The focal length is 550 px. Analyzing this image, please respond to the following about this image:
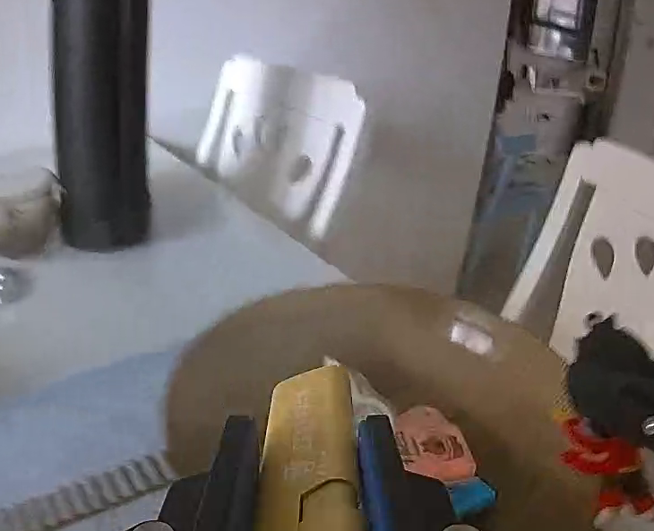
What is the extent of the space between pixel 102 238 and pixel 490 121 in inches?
55.41

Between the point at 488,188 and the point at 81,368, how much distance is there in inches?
73.47

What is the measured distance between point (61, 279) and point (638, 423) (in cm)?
52.1

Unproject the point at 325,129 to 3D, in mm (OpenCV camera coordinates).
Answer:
(-1, -191, 759)

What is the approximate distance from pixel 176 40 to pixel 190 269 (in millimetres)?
608

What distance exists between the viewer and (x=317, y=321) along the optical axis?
399 mm

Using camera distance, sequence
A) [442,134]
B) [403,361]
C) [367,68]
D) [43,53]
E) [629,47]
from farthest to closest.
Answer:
[629,47] > [442,134] > [367,68] > [43,53] > [403,361]

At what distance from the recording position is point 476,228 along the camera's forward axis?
207.0 cm

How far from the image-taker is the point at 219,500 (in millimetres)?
84

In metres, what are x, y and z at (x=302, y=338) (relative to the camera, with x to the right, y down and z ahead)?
(-0.018, 0.053, 0.393)

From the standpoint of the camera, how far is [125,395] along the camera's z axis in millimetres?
380

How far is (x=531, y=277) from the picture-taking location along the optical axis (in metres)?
0.722

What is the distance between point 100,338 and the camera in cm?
43.6

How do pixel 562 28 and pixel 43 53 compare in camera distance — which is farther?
pixel 562 28

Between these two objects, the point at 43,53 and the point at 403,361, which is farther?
the point at 43,53

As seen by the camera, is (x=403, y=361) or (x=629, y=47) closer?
(x=403, y=361)

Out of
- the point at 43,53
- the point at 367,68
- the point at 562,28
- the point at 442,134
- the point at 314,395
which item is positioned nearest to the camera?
the point at 314,395

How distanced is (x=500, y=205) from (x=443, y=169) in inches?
24.45

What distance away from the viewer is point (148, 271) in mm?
546

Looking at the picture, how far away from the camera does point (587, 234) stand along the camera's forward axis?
2.226 feet

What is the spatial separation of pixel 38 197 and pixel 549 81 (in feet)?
14.027

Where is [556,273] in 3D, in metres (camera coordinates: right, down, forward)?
(0.315, 0.009, 0.710)

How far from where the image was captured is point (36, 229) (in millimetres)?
529
